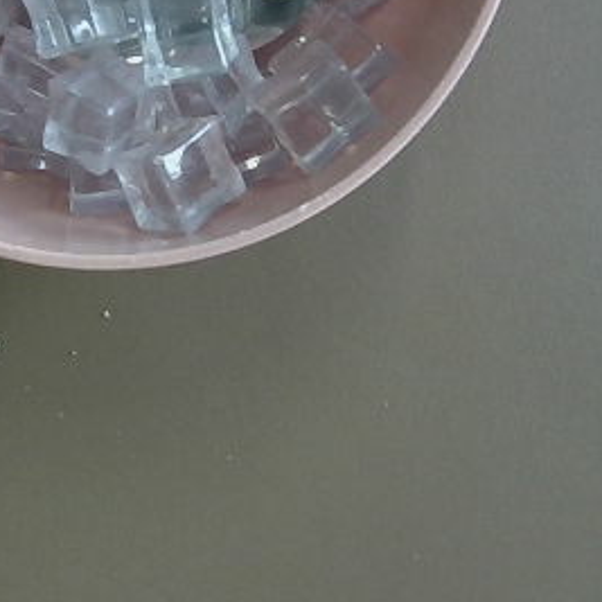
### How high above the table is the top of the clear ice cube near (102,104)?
Its top is 7.9 centimetres up.

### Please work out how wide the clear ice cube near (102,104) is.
2.5 centimetres

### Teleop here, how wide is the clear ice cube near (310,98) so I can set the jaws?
Roughly 2.5 centimetres.

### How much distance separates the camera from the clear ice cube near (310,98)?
I'd estimate 26.8 centimetres.

